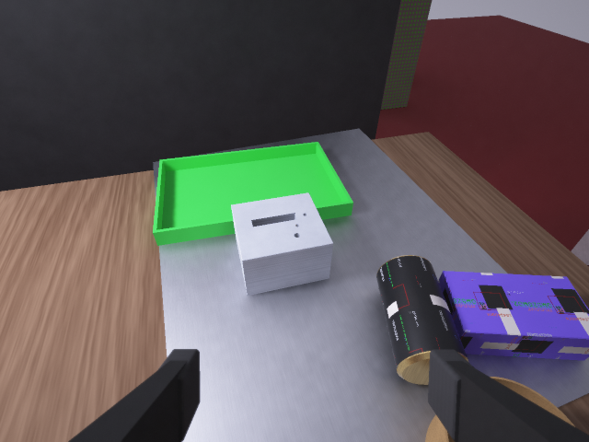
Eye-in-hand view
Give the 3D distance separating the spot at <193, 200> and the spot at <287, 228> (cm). 21.4
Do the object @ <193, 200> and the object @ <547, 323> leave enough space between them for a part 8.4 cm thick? yes
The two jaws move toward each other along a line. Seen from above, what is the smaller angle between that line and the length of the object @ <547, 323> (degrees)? 4
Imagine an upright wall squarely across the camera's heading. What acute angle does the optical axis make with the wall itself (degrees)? 48
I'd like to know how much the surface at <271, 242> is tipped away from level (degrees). 0
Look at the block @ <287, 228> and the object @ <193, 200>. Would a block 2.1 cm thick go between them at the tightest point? no
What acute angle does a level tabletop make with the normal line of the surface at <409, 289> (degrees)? 68
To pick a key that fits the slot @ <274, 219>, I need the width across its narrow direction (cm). 1.3
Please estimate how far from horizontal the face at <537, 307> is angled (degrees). 0
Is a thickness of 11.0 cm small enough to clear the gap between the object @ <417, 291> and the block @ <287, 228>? no
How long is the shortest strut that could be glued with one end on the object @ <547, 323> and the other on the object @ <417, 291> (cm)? 0.5
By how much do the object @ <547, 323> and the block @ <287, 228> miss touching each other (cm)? 13.0
